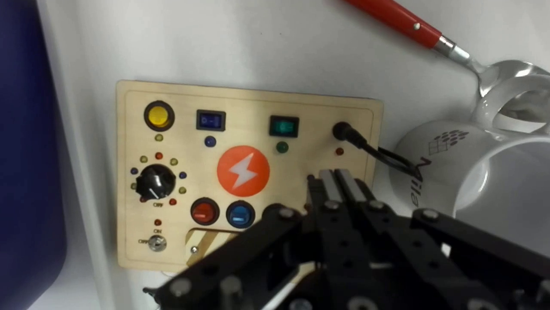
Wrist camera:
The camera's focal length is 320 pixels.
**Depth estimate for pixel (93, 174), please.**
0.250 m

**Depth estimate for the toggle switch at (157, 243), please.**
0.249 m

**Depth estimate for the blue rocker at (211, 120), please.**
0.229 m

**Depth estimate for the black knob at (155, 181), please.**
0.229 m

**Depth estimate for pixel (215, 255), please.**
0.097 m

